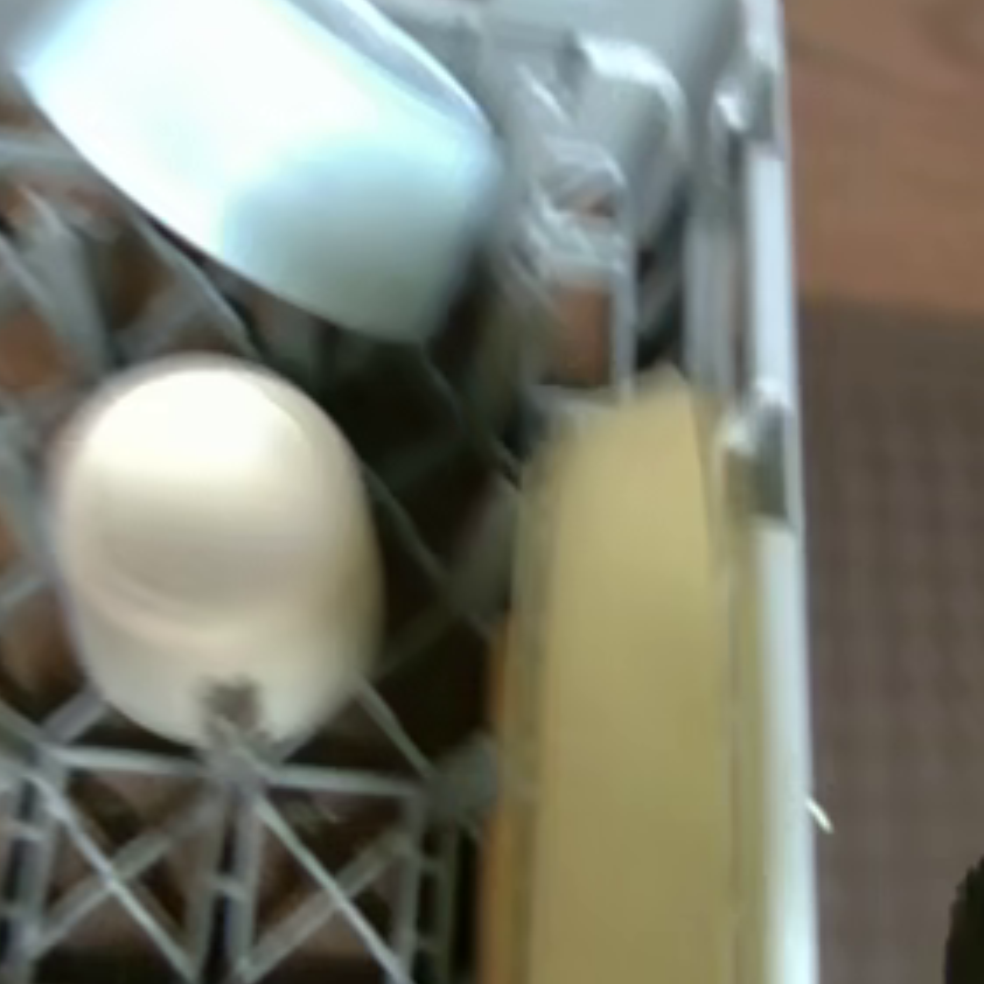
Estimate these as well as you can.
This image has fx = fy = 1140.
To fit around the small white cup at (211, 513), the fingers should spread 6 cm.
